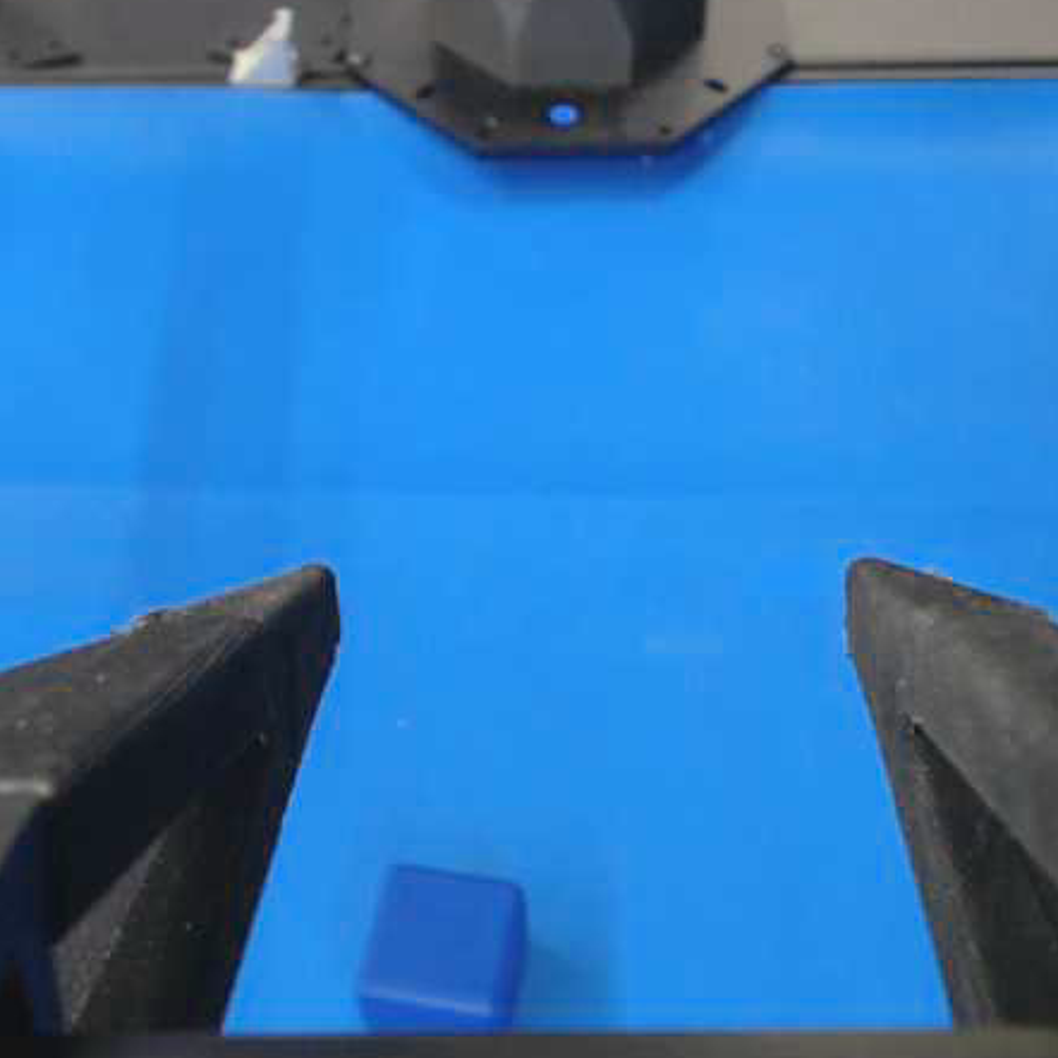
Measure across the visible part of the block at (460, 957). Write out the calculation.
Physical size ≈ 4.5 cm
Endpoints: (368, 943), (524, 968)
Size in pixels = √((524 − 368)² + (968 − 943)²) = 158 px
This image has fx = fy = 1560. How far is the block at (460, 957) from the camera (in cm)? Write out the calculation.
Distance = focal length × physical size / size in pixels = 1560 × 4.5 / 158 = 44.4 cm
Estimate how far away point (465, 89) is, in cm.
67.2
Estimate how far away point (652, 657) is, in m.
0.518
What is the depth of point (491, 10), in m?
0.656
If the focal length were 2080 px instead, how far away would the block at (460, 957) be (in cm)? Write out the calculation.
Distance = focal length × physical size / size in pixels = 2080 × 4.5 / 158 = 59.2 cm
